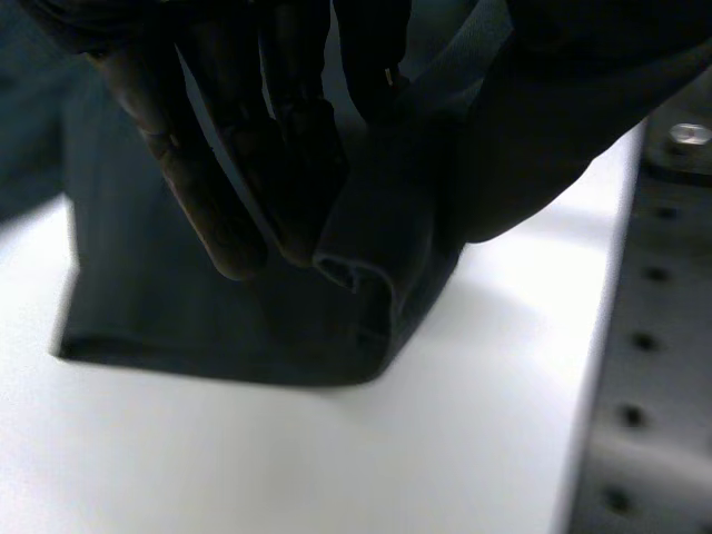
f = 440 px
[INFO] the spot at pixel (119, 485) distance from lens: 22.0 cm
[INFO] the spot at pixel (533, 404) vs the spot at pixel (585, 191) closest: The spot at pixel (533, 404)
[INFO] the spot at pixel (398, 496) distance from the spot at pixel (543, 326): 11.1 cm
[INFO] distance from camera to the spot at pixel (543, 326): 22.6 cm
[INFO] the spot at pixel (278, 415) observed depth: 22.5 cm
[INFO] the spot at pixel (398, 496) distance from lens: 20.2 cm
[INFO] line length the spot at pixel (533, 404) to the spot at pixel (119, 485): 21.1 cm
